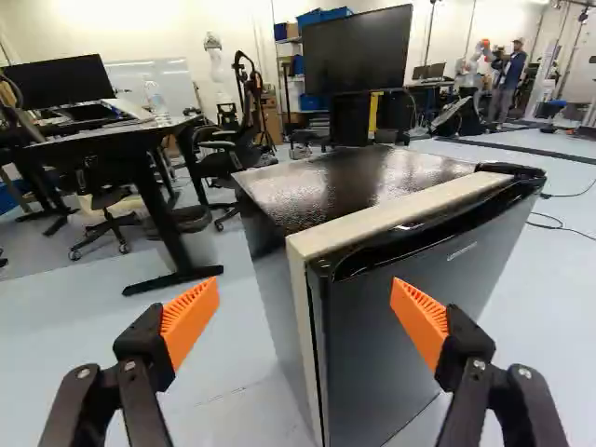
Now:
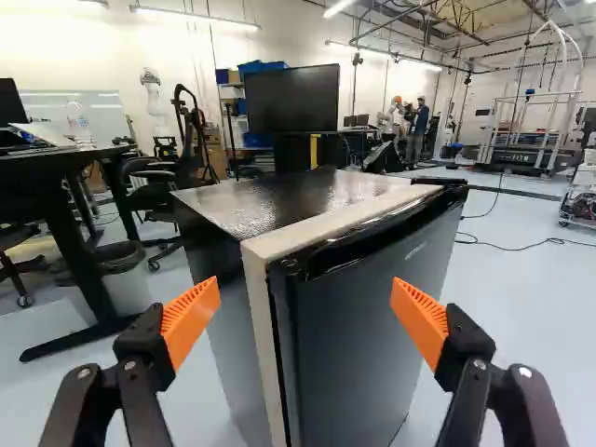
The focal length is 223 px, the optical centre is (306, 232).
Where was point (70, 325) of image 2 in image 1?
[158, 271]
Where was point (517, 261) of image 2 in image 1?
out of view
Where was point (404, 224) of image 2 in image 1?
[452, 225]
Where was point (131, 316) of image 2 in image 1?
[202, 268]
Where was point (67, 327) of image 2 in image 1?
[156, 272]
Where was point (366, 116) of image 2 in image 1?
[442, 66]
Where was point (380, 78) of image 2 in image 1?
[464, 16]
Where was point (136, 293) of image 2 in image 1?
[206, 250]
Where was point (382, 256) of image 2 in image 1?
[420, 258]
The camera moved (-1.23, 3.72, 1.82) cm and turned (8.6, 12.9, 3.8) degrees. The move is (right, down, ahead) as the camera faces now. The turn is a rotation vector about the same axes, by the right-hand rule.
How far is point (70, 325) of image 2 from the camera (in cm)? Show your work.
In image 1: (158, 271)
Lens distortion: too large to triangulate
Depth ~ 110.0 cm
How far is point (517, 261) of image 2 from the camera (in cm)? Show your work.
In image 1: out of view, so can't triangulate
Depth ~ 169.3 cm
